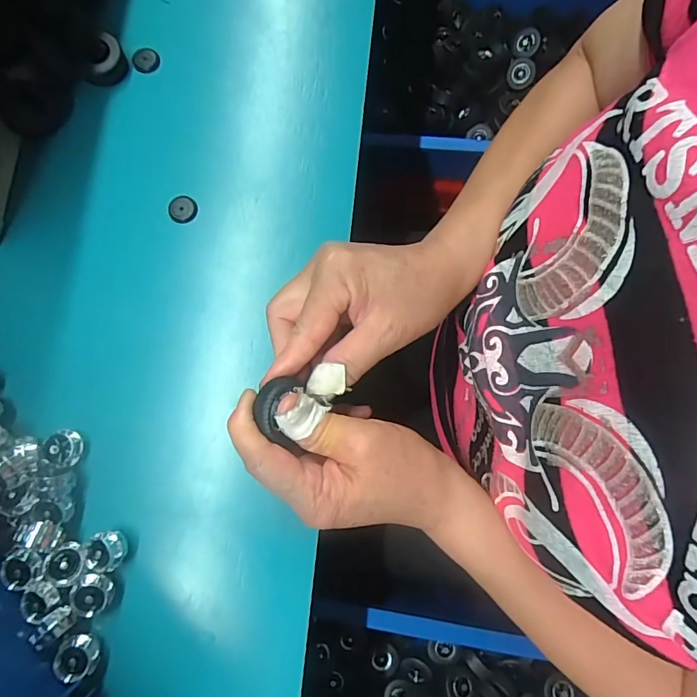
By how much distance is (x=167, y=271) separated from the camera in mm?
328

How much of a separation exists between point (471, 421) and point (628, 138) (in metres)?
0.182

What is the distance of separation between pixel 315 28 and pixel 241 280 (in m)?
0.233

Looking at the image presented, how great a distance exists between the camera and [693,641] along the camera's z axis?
16.0 centimetres

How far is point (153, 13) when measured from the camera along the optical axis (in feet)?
1.234

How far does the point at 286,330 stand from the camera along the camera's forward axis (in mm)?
259

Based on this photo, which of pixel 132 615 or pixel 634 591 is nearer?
pixel 634 591

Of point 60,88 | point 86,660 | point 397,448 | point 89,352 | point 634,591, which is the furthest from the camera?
point 60,88

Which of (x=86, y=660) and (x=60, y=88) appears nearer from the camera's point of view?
(x=86, y=660)

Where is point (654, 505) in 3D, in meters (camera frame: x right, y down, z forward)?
(0.116, 0.059, 0.166)

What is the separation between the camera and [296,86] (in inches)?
14.00

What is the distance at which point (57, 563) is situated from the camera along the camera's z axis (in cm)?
27.5

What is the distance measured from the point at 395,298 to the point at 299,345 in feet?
0.193

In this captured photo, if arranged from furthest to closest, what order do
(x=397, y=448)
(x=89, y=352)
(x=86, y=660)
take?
(x=89, y=352) > (x=86, y=660) > (x=397, y=448)

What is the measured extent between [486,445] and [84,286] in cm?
31.2

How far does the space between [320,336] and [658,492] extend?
165mm

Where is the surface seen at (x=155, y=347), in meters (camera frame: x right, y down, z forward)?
(-0.140, -0.001, 0.317)

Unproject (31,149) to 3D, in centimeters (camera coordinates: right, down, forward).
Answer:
(-25.5, -16.0, 35.2)

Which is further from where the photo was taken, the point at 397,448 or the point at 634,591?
the point at 397,448

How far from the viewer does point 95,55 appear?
0.355 metres

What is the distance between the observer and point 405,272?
0.787 feet

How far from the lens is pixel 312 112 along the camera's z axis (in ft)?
1.148

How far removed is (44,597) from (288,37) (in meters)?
0.448
